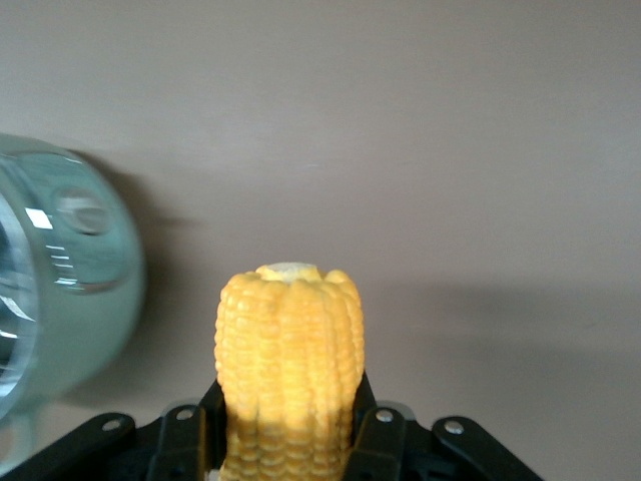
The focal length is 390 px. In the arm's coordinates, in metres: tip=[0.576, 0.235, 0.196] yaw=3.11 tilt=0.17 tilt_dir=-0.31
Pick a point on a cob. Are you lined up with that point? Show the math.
Cob: pixel (289, 366)
Where the gripper would land: (297, 383)
Error right in the picture ≈ 0.008 m, after correcting for the viewing angle (in raw pixels, the point is left of the landing spot)
Error up in the picture ≈ 0.025 m
Picture right, in the arm's axes = (cos(yaw), sin(yaw)) = (cos(3.11), sin(3.11)) = (-1.000, 0.032)
Picture up, in the arm's axes = (-sin(yaw), cos(yaw)) = (-0.032, -1.000)
Move = error right × picture right + error up × picture up = 0.008 × (-1.000, 0.032) + 0.025 × (-0.032, -1.000) = (-0.009, -0.025) m
Target = tip + move = (0.576, 0.235) + (-0.009, -0.025) = (0.567, 0.210) m
Length of the move = √((-0.009)² + (-0.025)²) = 0.027 m
Lined up (within 0.02 m)? 0.027 ≥ 0.02, so no
